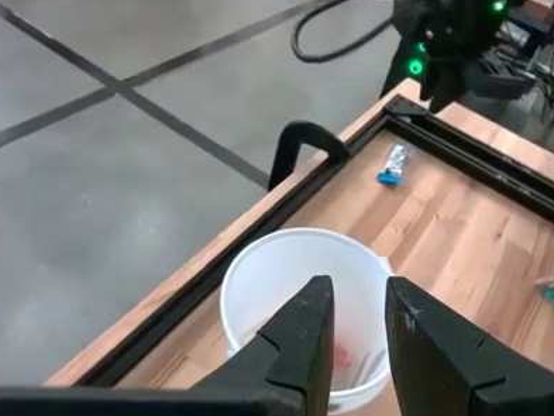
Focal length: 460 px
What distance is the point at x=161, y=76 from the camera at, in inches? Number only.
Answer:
90.2
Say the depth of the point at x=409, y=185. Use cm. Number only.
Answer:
63.7
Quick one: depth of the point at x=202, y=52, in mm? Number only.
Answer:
2507
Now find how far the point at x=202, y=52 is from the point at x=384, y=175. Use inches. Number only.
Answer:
82.6
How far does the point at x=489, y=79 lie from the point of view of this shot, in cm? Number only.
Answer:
40.7
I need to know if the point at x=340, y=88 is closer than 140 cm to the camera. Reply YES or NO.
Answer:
NO.
